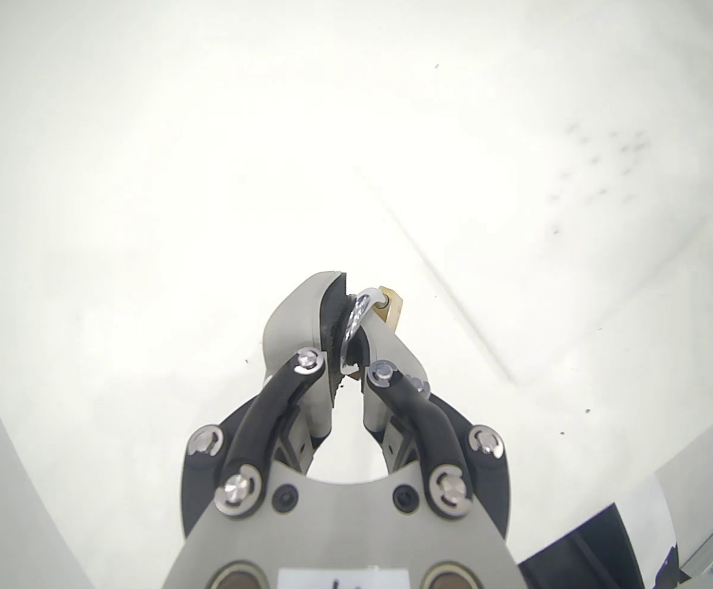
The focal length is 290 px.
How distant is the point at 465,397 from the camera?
0.677ft

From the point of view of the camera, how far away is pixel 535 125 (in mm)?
212

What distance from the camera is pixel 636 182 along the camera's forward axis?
0.218 meters

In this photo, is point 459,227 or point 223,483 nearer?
point 223,483

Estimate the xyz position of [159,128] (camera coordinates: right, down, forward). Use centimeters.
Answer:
(-13.9, -11.7, 19.4)

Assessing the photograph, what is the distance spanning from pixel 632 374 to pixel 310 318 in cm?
26.8

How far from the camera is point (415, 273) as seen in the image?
0.671 ft

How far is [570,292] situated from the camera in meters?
0.212

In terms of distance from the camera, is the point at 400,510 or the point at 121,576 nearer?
the point at 400,510

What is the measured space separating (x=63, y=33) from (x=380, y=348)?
335mm

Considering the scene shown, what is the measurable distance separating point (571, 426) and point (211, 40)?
0.395m

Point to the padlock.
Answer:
(392,307)

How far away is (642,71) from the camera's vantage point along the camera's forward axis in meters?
0.221

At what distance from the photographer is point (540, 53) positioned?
8.42 inches

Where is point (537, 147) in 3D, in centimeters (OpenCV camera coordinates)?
(13.5, -11.0, 21.2)

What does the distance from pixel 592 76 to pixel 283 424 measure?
328 millimetres

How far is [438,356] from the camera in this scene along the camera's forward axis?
205mm

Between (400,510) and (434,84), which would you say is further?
(434,84)
